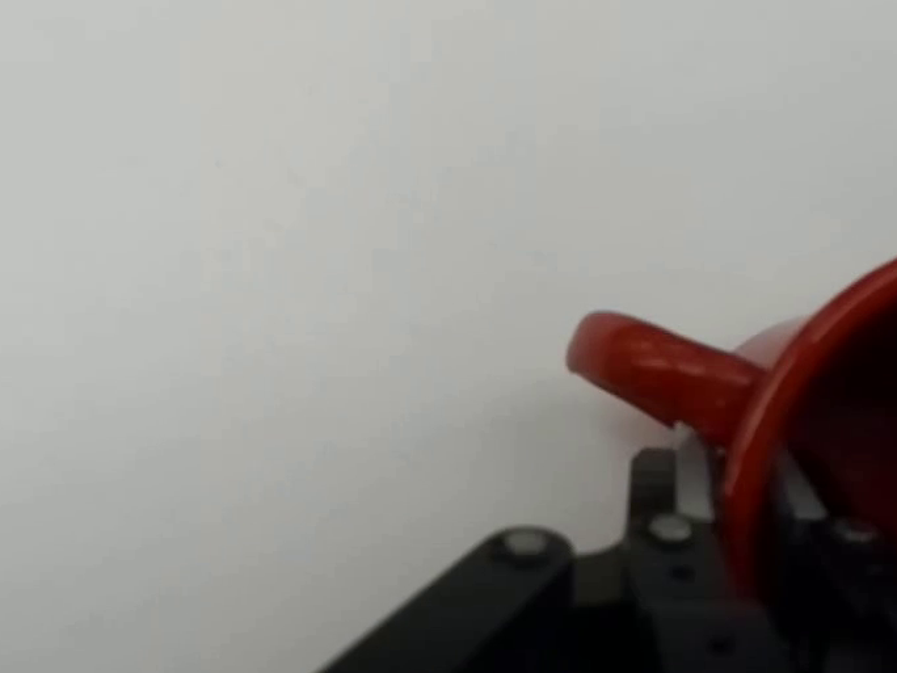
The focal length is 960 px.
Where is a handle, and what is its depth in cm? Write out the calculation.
Location: (685, 382)
Opposite edges: (642, 410), (676, 334)
Apparent size = sqrt((676 - 642)**2 + (410 - 334)**2) = 83 px
Physical size ~ 1.5 cm
Depth = focal length * physical size / apparent size = 960 * 1.5 / 83 = 17.3 cm
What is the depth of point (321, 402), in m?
0.219
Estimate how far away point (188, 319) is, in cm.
22.0
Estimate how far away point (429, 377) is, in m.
0.220
